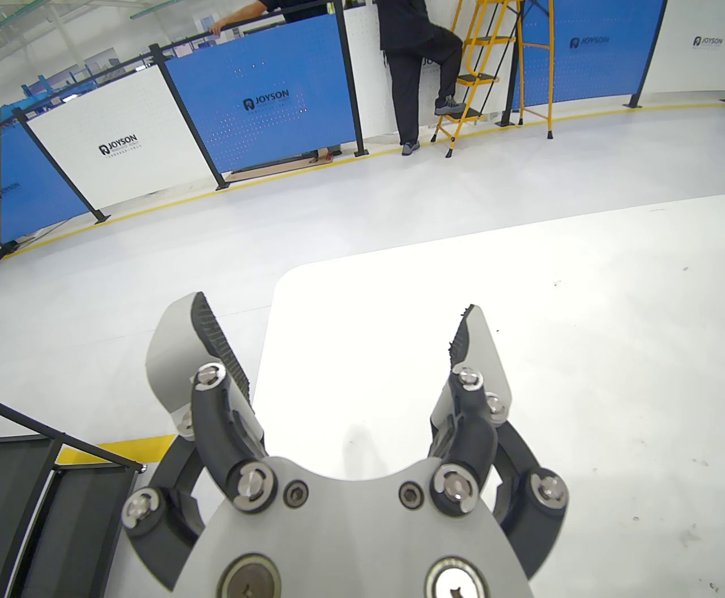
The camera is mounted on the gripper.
Q: camera to the spot at (564, 584) longer than camera to the spot at (438, 139)?
A: no
Q: Guess how far the spot at (520, 182) is from the lens. (in m) Leave out the unit.
A: 1.77
Q: What is the true 3D distance from the spot at (119, 219) to the spot at (564, 584)? (in m) Leave out the unit.
A: 3.59
Q: depth of the spot at (465, 118)
(in m) Leave out the unit.
A: 2.06
Q: is the spot at (119, 219) more distant from the lens than the spot at (212, 258)
A: yes
Q: Compute the norm of the vector from the spot at (453, 191) to the spot at (465, 118). (in m) Leave out the unit.
A: 0.75
Q: Camera distance of the spot at (453, 191)? (in m) Leave out the unit.
A: 1.83
